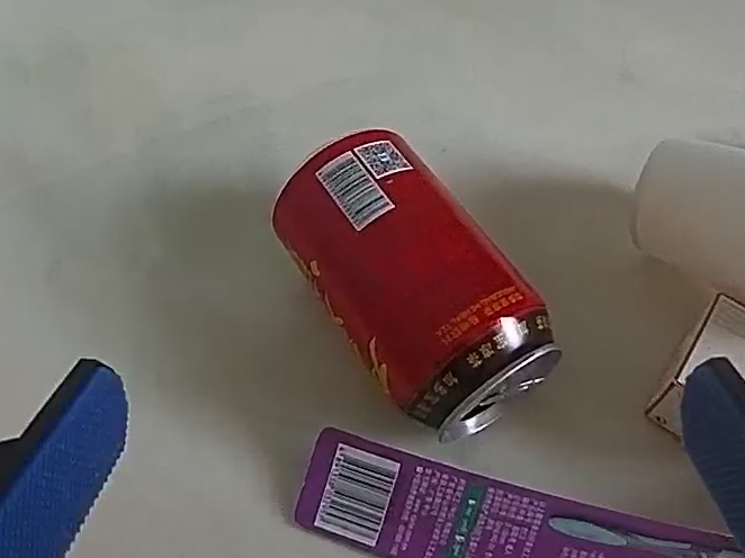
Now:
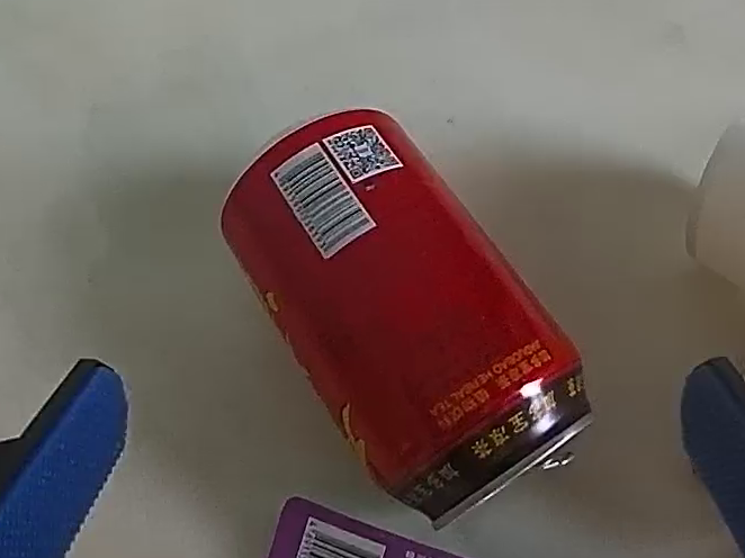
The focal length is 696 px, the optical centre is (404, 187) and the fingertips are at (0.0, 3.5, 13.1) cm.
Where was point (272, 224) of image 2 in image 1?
[315, 209]
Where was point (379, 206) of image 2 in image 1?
[396, 194]
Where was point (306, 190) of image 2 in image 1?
[343, 183]
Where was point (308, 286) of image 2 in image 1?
[344, 252]
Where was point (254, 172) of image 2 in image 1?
[301, 174]
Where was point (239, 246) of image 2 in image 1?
[285, 231]
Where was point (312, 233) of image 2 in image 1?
[347, 213]
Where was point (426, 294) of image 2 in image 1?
[431, 253]
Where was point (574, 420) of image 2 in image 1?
[542, 343]
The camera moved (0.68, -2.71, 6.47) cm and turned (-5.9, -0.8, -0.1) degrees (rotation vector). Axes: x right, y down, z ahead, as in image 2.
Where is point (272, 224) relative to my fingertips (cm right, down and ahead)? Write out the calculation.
In image 1: (315, 209)
Lens distortion: small
Corrected for the turn = (315, 209) rotated by (5.9, 0.8, 0.1) degrees = (325, 137)
Shift in y = 137 - 224 = -87 px
Pixels from centre = 137 - 187 = -50 px
Depth = (focal length * move down - pixels from centre * move ahead) / shift = (696 * (-2.71) - (-50) * 6.47) / (-87) = (-1886.16 - (-323.5)) / (-87) = -1562.66 / (-87) = 18.0 cm
Right of the camera = (x - centre x) * depth / focal length = (272 - 404) * 18.0 / 696 = -3.4 cm
Down from the camera = (y - centre y) * depth / focal length = (224 - 187) * 18.0 / 696 = 1.0 cm
From the fingertips = (right, down, depth) - fingertips = (-3.4, 1.0, 18.0) - (0.0, 3.5, 13.1) = (-3.4, -2.5, 4.9) cm
Between the fingers? no
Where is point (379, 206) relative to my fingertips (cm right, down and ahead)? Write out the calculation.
In image 1: (396, 194)
Lens distortion: small
Corrected for the turn = (396, 194) rotated by (5.9, 0.8, 0.1) degrees = (406, 122)
Shift in y = 122 - 206 = -84 px
Pixels from centre = 122 - 187 = -65 px
Depth = (focal length * move down - pixels from centre * move ahead) / shift = (696 * (-2.71) - (-65) * 6.47) / (-84) = (-1886.16 - (-420.55)) / (-84) = -1465.61 / (-84) = 17.4 cm
Right of the camera = (x - centre x) * depth / focal length = (379 - 404) * 17.4 / 696 = -0.6 cm
Down from the camera = (y - centre y) * depth / focal length = (206 - 187) * 17.4 / 696 = 0.5 cm
From the fingertips = (right, down, depth) - fingertips = (-0.6, 0.5, 17.4) - (0.0, 3.5, 13.1) = (-0.6, -3.0, 4.3) cm
Between the fingers? no
